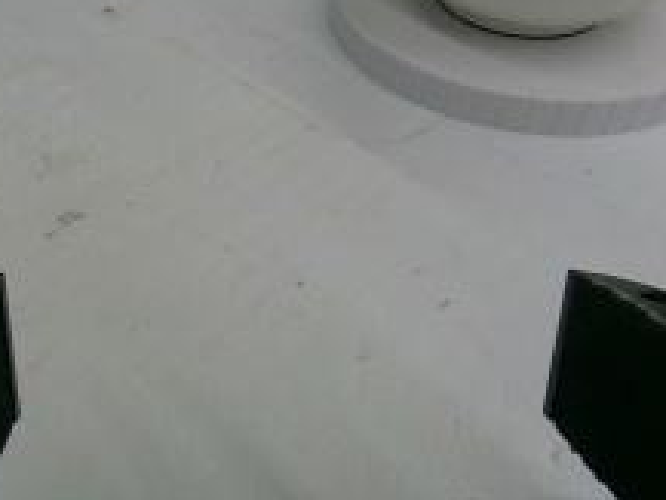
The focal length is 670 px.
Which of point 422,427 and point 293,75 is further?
point 293,75

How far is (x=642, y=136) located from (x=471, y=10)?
0.269 feet

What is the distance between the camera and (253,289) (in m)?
0.207

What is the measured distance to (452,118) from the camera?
0.277 m

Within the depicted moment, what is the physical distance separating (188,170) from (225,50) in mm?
83

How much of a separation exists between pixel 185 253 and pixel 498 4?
0.511 ft

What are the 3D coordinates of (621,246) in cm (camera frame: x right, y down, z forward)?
(9.1, -0.1, 23.5)

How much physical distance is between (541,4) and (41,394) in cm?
22.4

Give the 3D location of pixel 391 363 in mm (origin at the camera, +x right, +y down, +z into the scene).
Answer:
(16, 32, 194)

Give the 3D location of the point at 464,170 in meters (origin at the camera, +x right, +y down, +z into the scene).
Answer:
(0.046, -0.029, 0.255)

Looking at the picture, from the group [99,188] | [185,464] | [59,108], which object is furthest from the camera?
[59,108]

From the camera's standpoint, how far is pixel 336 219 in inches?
9.14

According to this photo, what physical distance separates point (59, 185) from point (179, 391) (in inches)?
3.91

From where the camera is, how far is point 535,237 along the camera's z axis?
9.22 inches

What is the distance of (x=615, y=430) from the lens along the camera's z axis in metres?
0.096

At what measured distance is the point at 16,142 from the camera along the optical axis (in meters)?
0.246

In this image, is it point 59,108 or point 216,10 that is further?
point 216,10

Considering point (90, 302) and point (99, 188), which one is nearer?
point (90, 302)

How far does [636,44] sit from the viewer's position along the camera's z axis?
298mm

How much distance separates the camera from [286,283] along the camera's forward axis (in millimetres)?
210

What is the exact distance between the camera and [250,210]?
232mm

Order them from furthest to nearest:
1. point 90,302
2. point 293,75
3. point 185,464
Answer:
point 293,75, point 90,302, point 185,464

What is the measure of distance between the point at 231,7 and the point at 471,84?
12.8 centimetres
